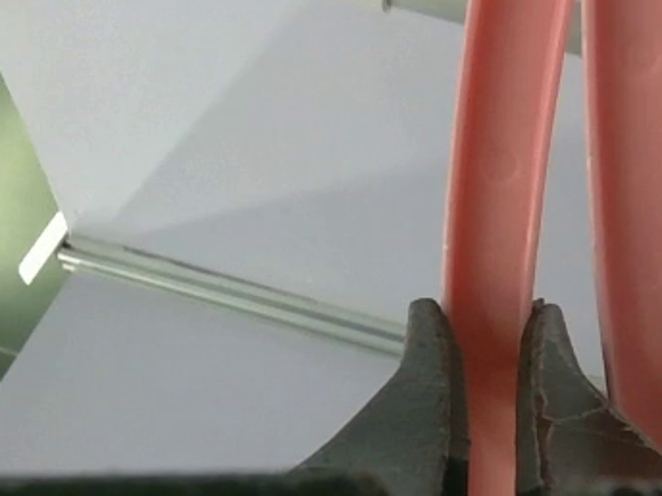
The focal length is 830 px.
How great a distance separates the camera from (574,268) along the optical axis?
0.787 meters

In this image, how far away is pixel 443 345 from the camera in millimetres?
117

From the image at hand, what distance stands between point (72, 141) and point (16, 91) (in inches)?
2.72

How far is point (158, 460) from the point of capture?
37.48 inches

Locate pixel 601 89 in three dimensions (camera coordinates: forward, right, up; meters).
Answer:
(0.100, 0.034, 0.020)

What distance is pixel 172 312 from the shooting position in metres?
1.039

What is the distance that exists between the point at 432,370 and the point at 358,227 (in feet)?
2.471

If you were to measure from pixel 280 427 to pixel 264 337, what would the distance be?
0.368 ft

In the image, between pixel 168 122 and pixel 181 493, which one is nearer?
pixel 181 493

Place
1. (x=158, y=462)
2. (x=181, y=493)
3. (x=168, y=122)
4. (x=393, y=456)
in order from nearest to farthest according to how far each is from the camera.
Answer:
1. (x=181, y=493)
2. (x=393, y=456)
3. (x=168, y=122)
4. (x=158, y=462)

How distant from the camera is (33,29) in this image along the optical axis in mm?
789

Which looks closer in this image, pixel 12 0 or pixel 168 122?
pixel 12 0

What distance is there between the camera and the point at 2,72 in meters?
0.853

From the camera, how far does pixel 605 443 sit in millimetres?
81

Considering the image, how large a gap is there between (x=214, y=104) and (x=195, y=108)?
2.2 centimetres

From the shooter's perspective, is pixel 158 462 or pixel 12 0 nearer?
pixel 12 0

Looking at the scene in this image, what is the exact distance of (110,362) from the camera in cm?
101.4

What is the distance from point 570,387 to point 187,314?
960mm

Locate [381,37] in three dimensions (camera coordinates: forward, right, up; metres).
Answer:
(0.645, 0.042, 0.163)

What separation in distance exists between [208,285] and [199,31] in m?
0.384

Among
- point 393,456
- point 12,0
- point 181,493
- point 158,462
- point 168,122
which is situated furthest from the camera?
point 158,462

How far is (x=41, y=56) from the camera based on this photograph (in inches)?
32.07

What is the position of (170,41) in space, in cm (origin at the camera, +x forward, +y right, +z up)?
(73.6, -12.9, 17.5)
